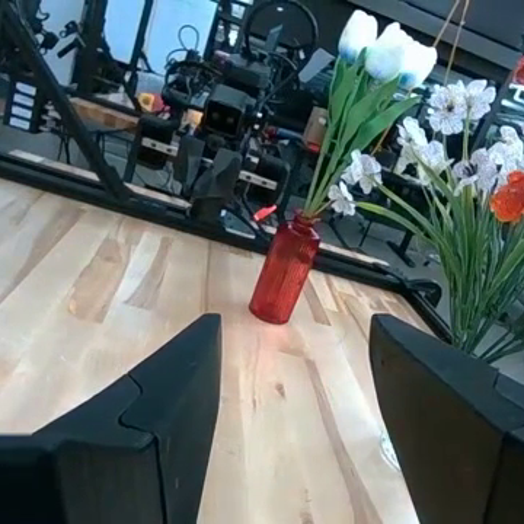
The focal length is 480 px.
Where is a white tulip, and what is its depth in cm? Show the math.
Pixel: (386, 53)
Endpoints: (375, 41), (402, 66)
Size in pixels = √((402 - 375)² + (66 - 41)²) = 37 px
True size ≈ 3.5 cm
Distance = focal length × true size / size in pixels = 480 × 3.5 / 37 = 45.4 cm
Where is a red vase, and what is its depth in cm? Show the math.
Pixel: (296, 242)
Endpoints: (266, 261), (308, 277)
Size in pixels = √((308 - 266)² + (277 - 261)²) = 45 px
True size ≈ 5.2 cm
Distance = focal length × true size / size in pixels = 480 × 5.2 / 45 = 55.5 cm
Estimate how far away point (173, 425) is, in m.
0.07
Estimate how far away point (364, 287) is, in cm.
78.5
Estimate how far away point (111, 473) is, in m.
0.04
